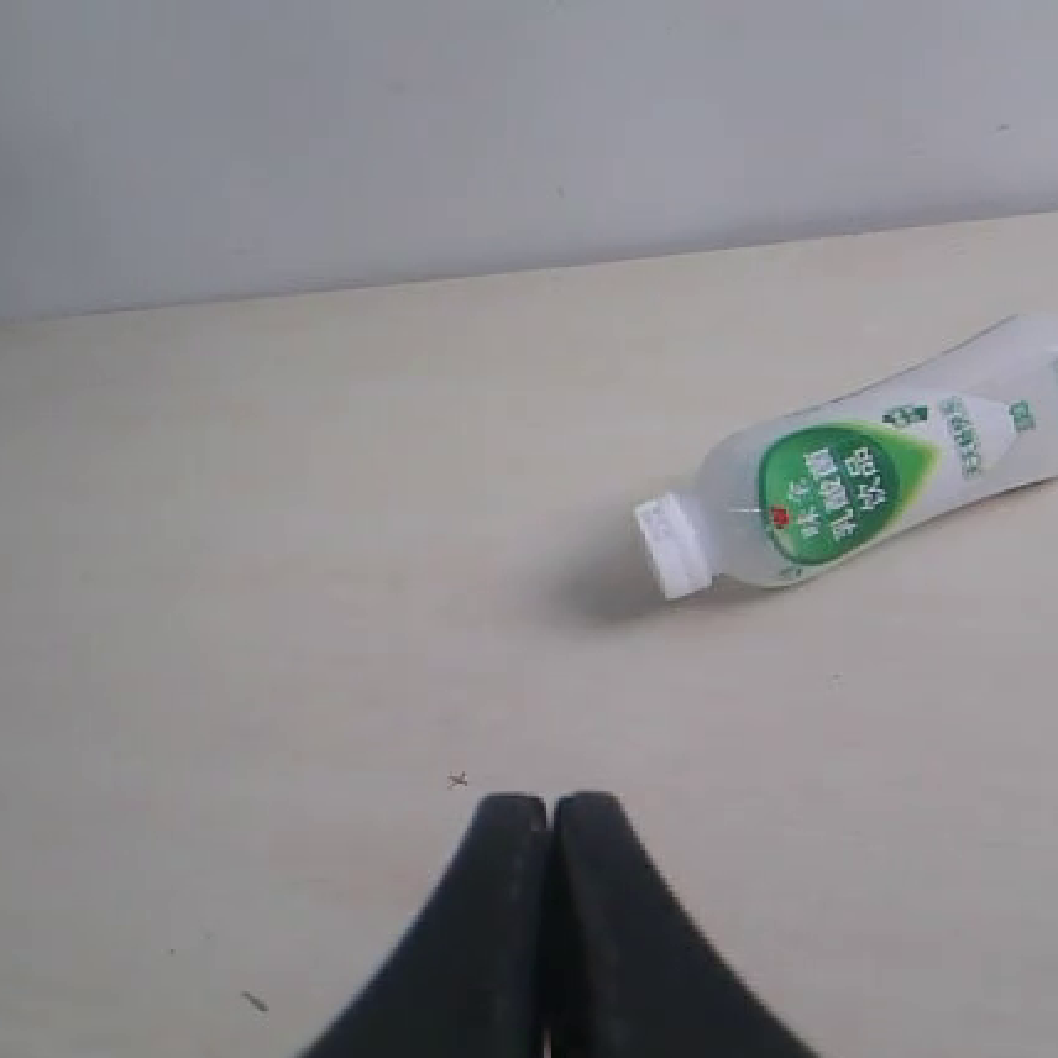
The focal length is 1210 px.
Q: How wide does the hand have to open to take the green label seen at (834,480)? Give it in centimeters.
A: Approx. 6.6 cm.
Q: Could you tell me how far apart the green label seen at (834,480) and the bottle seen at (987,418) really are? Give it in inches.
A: Approx. 2.4 in.
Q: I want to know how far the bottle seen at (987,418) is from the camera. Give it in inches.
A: Approx. 17.8 in.
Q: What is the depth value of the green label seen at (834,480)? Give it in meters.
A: Approx. 0.453 m.
